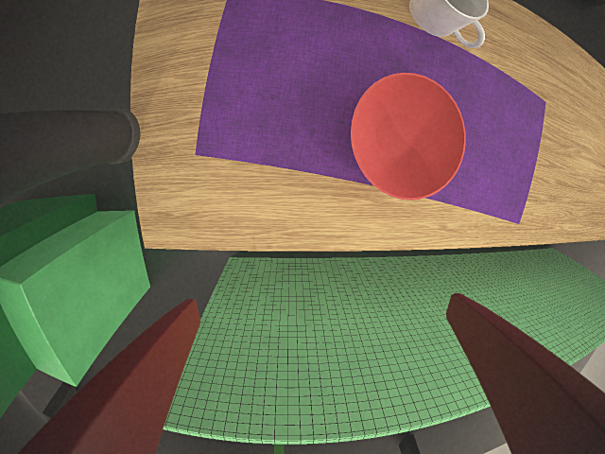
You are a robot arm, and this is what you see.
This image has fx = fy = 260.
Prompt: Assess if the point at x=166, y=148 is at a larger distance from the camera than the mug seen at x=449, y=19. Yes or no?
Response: yes

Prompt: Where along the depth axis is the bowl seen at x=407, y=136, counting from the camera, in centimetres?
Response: About 35.9cm from the camera.

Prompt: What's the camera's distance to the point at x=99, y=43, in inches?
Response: About 29.6in.

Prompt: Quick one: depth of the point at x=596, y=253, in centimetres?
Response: About 126.2cm from the camera.

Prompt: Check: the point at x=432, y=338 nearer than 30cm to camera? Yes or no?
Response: no

